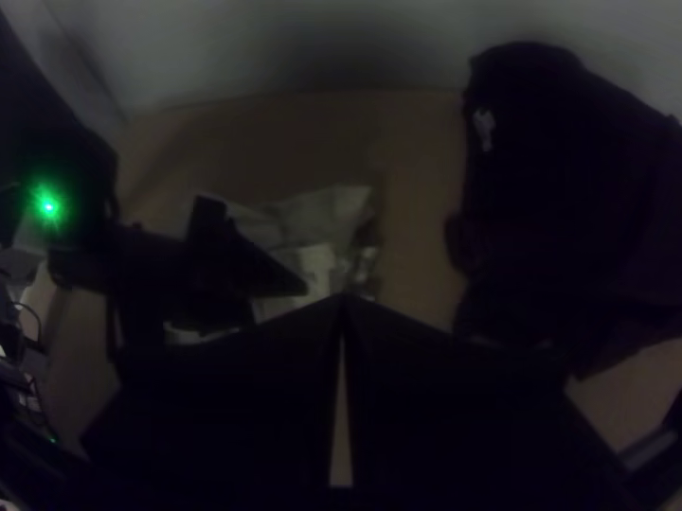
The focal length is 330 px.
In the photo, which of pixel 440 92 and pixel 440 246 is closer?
pixel 440 246

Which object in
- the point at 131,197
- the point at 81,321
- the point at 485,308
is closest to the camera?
the point at 485,308

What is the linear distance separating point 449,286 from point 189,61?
826 mm

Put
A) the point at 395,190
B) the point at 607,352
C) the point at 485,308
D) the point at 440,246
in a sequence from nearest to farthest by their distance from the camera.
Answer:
the point at 607,352, the point at 485,308, the point at 440,246, the point at 395,190

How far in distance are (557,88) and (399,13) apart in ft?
1.255

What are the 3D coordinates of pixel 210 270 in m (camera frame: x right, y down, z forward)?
(-0.087, 0.011, 0.207)

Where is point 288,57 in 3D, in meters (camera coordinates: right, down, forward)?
(-0.116, -0.424, 0.601)

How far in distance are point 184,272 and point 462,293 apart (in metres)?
0.243

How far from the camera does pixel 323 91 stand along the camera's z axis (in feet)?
1.715

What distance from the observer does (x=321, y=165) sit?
16.99 inches

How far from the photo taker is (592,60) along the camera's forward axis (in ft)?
1.175

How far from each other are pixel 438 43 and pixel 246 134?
0.383 m

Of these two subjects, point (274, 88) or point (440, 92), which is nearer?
point (440, 92)

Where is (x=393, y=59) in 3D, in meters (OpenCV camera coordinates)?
(0.101, -0.373, 0.534)

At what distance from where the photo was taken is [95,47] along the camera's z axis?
2.258 feet

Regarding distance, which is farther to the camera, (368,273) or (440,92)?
(440,92)

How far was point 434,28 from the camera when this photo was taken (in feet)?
1.464

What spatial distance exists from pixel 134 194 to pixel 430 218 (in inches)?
22.29

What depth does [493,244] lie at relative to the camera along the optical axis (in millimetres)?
229

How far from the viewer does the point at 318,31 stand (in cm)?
52.3

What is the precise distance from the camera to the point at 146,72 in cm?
75.3

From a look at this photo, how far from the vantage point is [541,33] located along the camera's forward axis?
14.50 inches

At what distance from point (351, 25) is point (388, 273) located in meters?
0.470
